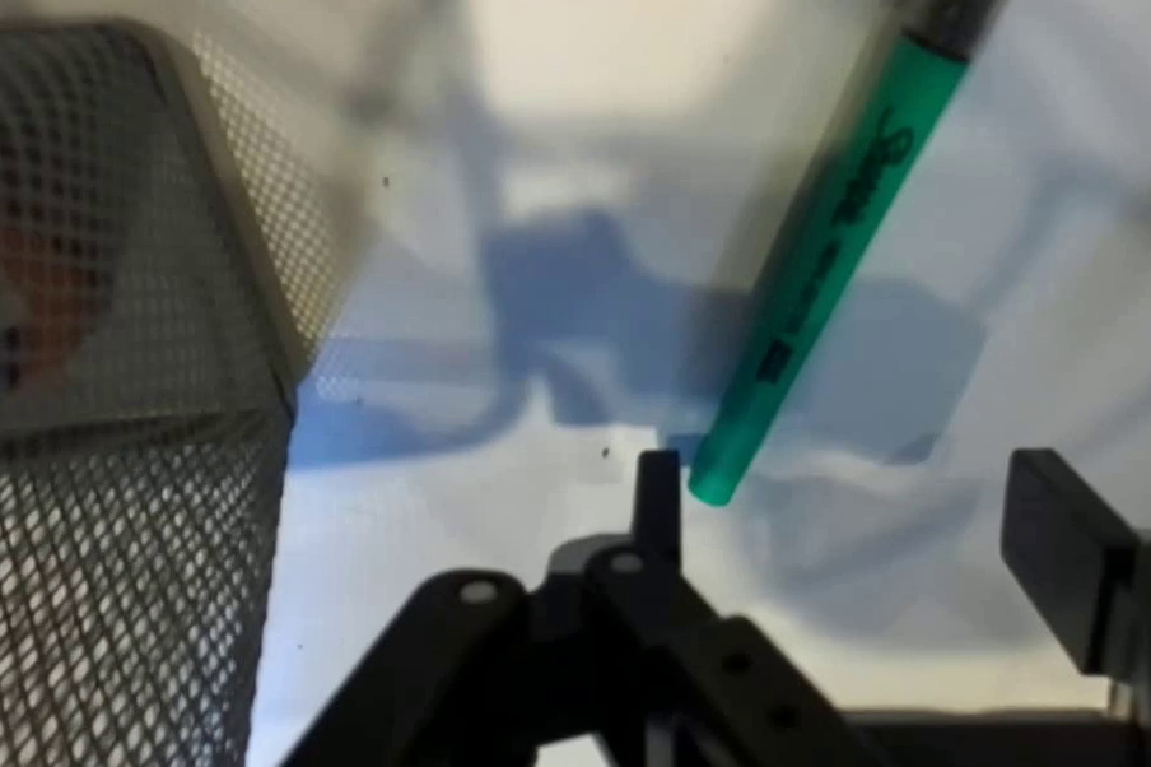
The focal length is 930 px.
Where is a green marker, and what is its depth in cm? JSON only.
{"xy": [916, 83], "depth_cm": 13.0}
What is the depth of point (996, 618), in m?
0.23
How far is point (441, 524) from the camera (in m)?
0.19
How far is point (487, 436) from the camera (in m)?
0.17
